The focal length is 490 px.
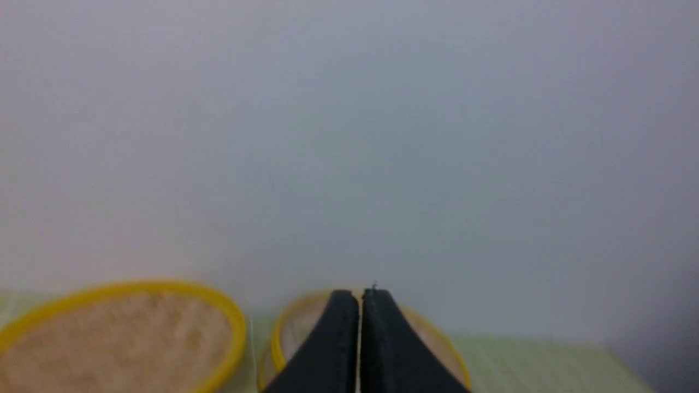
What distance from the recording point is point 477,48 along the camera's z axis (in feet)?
1.468

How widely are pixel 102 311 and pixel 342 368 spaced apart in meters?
0.424

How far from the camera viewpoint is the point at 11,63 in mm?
395

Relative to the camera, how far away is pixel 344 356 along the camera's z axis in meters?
0.084

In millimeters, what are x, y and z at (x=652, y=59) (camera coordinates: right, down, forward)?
(293, -139, 481)

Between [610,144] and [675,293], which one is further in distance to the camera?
[675,293]

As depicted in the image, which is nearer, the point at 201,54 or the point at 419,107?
the point at 201,54

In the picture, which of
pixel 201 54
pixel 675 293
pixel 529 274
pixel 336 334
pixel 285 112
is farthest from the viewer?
pixel 675 293

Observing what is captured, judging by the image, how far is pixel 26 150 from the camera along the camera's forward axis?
0.427 metres

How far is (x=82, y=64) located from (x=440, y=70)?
0.994ft

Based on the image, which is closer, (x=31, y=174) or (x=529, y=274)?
(x=31, y=174)

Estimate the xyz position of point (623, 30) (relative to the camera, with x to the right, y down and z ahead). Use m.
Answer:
(0.254, -0.162, 0.464)

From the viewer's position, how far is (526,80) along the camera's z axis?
47.0 cm

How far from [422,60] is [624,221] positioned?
0.314m

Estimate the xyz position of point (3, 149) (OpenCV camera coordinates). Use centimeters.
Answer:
(-29.9, -4.5, 42.4)

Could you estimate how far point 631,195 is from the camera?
21.66 inches

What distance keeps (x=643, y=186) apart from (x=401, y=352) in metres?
0.560

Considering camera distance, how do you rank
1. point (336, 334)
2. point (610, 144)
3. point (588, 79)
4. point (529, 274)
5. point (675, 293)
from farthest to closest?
point (675, 293), point (529, 274), point (610, 144), point (588, 79), point (336, 334)

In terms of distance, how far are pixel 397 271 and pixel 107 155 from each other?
313mm

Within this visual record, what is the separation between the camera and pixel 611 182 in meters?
0.538

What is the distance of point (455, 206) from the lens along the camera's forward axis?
0.521 meters

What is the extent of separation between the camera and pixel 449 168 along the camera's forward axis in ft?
1.638

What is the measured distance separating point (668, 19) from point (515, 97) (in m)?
0.159
